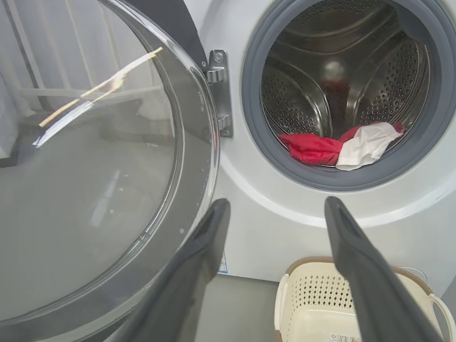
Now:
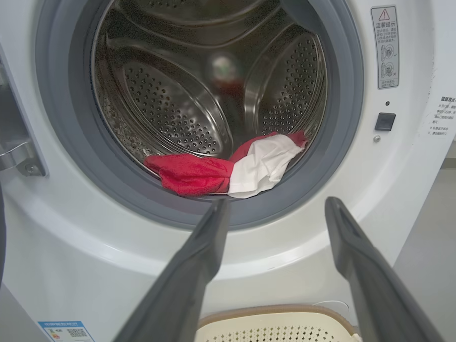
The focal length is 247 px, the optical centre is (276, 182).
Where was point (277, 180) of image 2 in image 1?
[377, 158]
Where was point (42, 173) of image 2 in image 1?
[231, 136]
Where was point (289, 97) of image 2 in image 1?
[387, 94]
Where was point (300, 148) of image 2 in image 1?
[399, 133]
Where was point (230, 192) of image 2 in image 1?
[337, 165]
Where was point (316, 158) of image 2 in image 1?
[412, 142]
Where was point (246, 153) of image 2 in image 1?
[353, 136]
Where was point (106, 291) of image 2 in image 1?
[246, 223]
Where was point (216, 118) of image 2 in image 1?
[321, 111]
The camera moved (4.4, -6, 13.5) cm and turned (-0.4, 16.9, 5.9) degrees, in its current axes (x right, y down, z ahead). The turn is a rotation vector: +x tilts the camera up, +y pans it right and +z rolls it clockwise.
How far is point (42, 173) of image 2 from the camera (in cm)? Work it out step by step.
Same point in image 1: (231, 136)
Lens distortion: too large to triangulate
Depth ≈ 25.9 cm
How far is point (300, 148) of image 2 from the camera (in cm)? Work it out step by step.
Same point in image 1: (399, 133)
Lens distortion: small
With the camera's turn undone = (399, 133) rotated by (0.4, -16.9, -5.9) degrees = (313, 128)
Disparity in y = 128 - 148 = -20 px
Pixels from centre = 128 - 182 = -54 px
Depth = (focal length · move down - pixels from centre · move ahead) / disparity = (247 · (-6) - (-54) · 13.5) / (-20) = (-1482 - (-729)) / (-20) = -753 / (-20) = 37.6 cm
